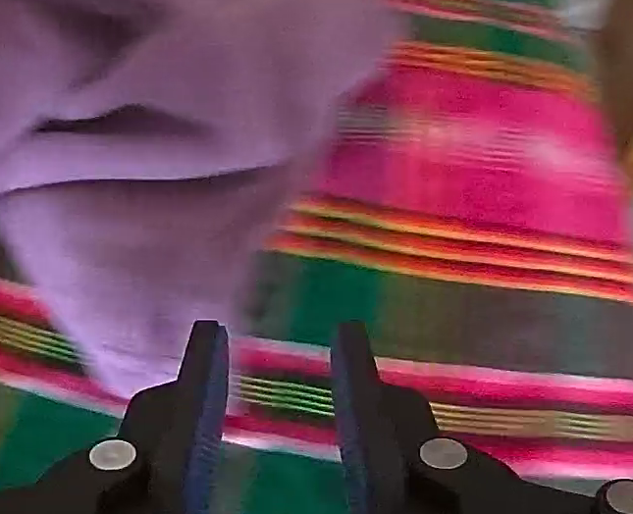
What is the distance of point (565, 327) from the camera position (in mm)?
236

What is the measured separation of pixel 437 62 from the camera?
33.5 centimetres

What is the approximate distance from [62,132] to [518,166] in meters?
0.21

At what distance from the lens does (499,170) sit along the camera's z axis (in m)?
0.29

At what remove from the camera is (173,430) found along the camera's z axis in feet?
0.30

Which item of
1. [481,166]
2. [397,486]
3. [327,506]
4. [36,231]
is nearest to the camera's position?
[397,486]

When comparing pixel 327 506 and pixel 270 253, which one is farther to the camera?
pixel 270 253

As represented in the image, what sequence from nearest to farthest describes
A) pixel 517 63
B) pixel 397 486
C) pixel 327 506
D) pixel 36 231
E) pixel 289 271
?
pixel 397 486
pixel 327 506
pixel 36 231
pixel 289 271
pixel 517 63

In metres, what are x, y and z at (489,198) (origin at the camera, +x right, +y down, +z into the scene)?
(0.080, -0.026, 0.273)

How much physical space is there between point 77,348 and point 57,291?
2.1 cm

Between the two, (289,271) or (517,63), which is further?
(517,63)

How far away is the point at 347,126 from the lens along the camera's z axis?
0.943ft

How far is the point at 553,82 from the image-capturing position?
1.131ft

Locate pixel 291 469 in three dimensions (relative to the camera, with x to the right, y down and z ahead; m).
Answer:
(-0.007, 0.069, 0.187)

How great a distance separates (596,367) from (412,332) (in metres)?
0.08

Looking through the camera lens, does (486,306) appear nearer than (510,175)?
Yes

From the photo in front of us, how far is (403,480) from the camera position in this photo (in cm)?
8.2

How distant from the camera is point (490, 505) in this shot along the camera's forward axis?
2.86 inches

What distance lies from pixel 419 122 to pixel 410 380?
0.469 feet

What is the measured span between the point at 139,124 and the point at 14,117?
47mm

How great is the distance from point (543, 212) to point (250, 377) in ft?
0.52

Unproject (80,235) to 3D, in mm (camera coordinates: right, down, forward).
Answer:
(-83, -6, 202)

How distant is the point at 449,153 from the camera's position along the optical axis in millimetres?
287
